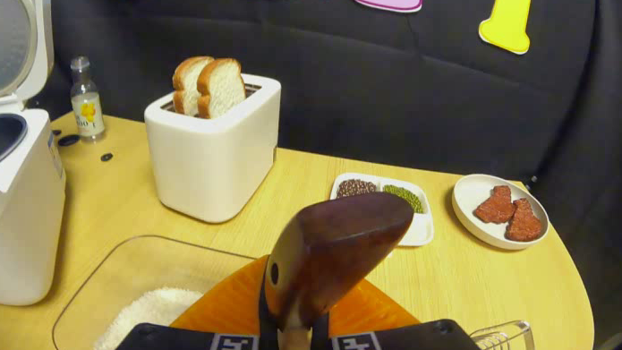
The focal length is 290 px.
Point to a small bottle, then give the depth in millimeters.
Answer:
(86, 106), 407 millimeters

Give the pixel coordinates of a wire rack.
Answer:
(510, 345)

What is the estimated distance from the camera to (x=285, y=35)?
501mm

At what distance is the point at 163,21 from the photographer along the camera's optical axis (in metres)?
0.473

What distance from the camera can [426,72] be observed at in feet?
1.765

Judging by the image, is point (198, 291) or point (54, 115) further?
point (54, 115)

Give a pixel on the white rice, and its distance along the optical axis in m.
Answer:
(149, 303), 0.229 m

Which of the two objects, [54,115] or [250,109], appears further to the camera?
[54,115]

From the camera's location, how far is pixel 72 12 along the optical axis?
0.422 meters

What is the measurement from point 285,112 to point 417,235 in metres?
0.395

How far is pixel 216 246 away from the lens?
33.6 cm

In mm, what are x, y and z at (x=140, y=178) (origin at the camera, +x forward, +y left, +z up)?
(414, 278, -16)

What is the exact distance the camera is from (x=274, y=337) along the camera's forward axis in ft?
0.261

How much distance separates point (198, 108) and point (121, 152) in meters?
0.285

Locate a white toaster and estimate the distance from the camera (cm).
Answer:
[214, 157], 30.6 cm

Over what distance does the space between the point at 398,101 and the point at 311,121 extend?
0.199m

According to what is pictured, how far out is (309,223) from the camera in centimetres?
7.1

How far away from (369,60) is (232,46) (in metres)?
0.284

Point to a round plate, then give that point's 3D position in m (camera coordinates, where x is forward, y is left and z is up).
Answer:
(505, 210), at (0.415, -0.336, -0.085)

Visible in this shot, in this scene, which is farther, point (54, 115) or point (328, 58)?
point (54, 115)

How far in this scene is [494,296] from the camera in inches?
11.40

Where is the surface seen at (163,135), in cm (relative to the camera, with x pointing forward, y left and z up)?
(28.9, 16.5, 4.5)
